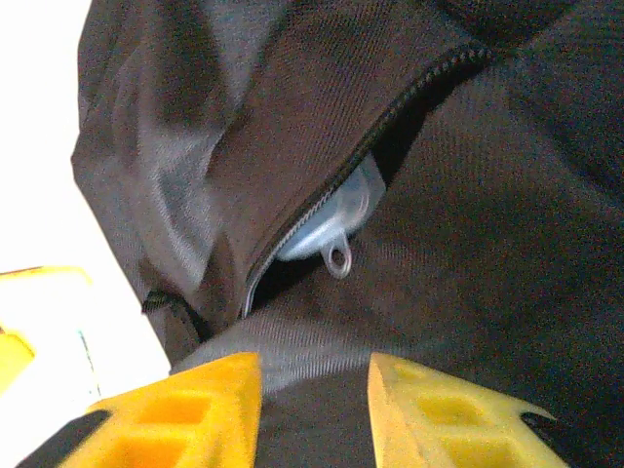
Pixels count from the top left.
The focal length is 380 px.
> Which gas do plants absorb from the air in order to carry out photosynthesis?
Plants absorb carbon dioxide from the air for photosynthesis.
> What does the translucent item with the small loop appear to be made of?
Clear plastic
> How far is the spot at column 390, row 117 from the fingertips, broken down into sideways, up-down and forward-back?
Right by 1.5 centimeters, up by 5.8 centimeters, forward by 1.3 centimeters.
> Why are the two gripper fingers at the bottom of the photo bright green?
The gripper fingers are not green; they are yellow-orange.
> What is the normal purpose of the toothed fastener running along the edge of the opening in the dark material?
It is normally used to open and close a gap in fabric.
